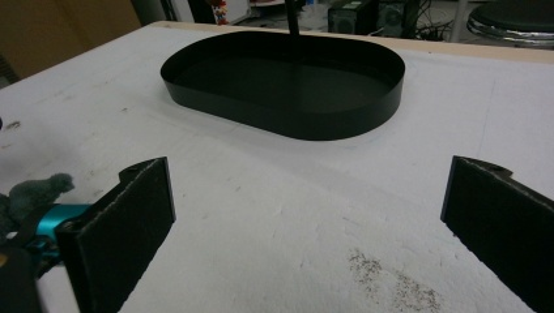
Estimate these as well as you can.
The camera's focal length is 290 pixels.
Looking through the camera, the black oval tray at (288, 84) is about 13.4 in away.
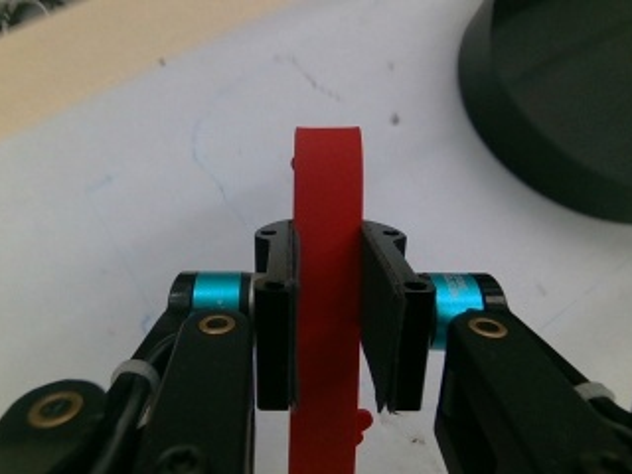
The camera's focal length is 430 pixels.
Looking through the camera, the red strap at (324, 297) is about 3.8 in away.
